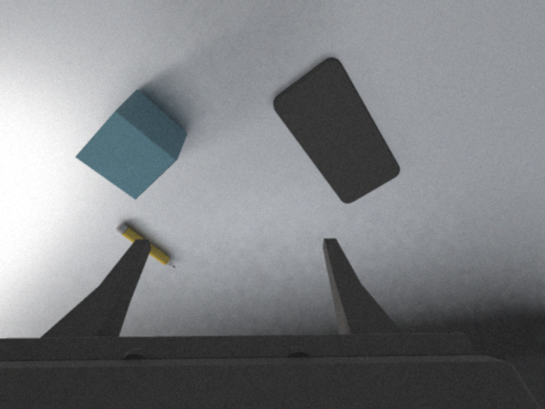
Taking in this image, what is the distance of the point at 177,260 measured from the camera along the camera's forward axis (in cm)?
41.5

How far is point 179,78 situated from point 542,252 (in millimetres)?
507

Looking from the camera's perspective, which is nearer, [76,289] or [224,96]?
[224,96]

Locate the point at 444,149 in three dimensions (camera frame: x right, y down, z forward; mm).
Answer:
(182, -58, 348)

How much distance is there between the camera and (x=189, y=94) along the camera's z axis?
0.300 metres

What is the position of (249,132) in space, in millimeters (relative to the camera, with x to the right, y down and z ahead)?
(-22, -71, 325)

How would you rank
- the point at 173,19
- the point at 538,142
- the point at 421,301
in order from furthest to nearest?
the point at 421,301 → the point at 538,142 → the point at 173,19

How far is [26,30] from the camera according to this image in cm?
26.5

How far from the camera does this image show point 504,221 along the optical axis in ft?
1.348

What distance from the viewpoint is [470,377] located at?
0.206 feet

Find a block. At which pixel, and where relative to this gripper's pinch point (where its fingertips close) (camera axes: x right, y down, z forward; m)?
[134,146], offset (-0.099, -0.061, 0.146)

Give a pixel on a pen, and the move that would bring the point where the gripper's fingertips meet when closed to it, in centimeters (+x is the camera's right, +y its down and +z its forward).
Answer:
(154, 250), offset (-12.8, 4.1, 27.5)

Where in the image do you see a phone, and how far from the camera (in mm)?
(336, 131), 321 mm

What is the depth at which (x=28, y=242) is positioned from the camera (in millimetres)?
385

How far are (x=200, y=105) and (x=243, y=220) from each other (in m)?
0.140

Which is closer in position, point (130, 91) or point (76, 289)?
point (130, 91)

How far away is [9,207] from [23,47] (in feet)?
0.581

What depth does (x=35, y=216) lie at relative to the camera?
36.6 centimetres

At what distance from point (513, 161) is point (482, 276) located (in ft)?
0.610

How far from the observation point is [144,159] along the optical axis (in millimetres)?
272
